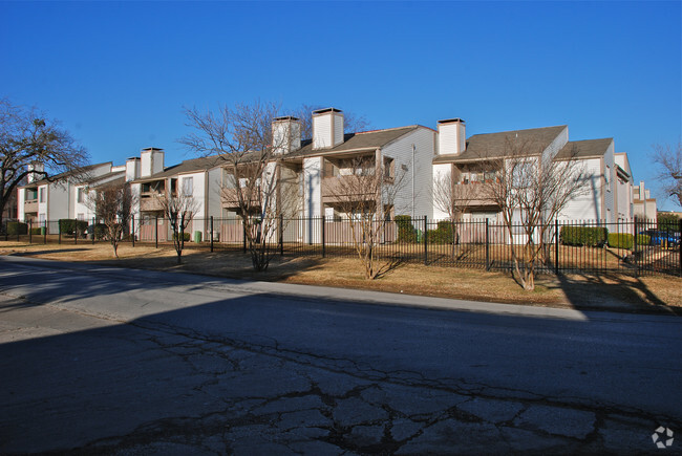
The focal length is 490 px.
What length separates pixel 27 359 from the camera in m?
6.56

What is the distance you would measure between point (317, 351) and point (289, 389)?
66.4 inches

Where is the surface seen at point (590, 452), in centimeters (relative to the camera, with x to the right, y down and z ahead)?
(189, 170, 368)

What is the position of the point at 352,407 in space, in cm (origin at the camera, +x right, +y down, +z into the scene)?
(11, 173, 468)

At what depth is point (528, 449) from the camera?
374 centimetres

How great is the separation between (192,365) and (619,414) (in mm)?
4775

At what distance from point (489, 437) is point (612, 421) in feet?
3.97

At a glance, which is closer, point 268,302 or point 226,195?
point 268,302

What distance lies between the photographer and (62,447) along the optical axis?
151 inches

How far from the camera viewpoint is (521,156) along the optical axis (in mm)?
16297

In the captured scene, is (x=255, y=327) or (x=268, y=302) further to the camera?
(x=268, y=302)

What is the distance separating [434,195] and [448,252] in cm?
744

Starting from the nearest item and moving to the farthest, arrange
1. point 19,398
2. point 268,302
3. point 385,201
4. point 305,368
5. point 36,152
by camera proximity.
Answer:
point 19,398, point 305,368, point 268,302, point 385,201, point 36,152

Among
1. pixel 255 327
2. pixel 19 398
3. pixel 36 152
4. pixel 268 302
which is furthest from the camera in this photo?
pixel 36 152

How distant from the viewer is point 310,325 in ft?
28.8

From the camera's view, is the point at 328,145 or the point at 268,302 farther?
the point at 328,145

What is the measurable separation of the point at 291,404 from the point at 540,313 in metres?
7.45

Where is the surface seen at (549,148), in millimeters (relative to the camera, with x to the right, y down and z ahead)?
(12959, -4962, 30203)

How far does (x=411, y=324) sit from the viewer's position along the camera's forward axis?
8.91 meters

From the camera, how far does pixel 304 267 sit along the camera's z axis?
65.5 ft

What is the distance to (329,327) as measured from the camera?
28.2ft

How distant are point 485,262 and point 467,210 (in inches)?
489

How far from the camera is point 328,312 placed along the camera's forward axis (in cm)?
1016
